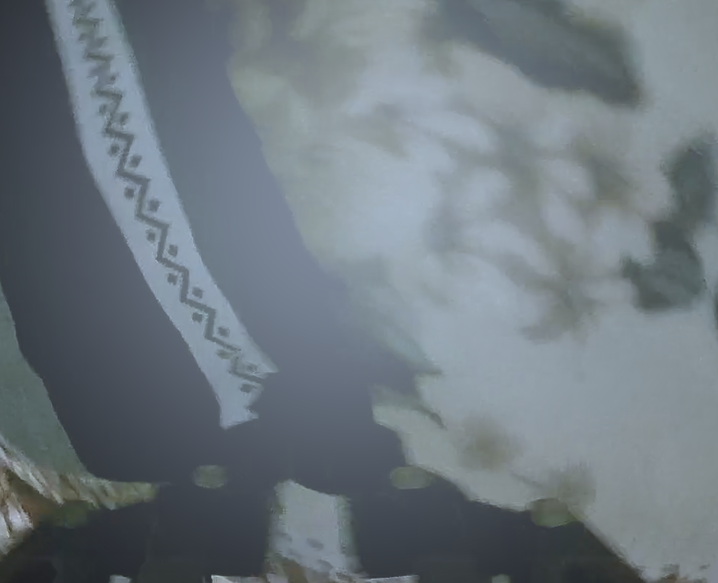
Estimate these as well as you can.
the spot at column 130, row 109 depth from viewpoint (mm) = 73
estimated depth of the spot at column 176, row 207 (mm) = 82
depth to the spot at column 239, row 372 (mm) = 101
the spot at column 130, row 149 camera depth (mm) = 77
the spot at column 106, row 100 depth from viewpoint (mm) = 72
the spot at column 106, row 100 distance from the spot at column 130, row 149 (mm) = 11
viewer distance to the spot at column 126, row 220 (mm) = 83
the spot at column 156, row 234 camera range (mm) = 85
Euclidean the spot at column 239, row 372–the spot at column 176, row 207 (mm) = 40
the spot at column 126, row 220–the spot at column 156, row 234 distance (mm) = 7
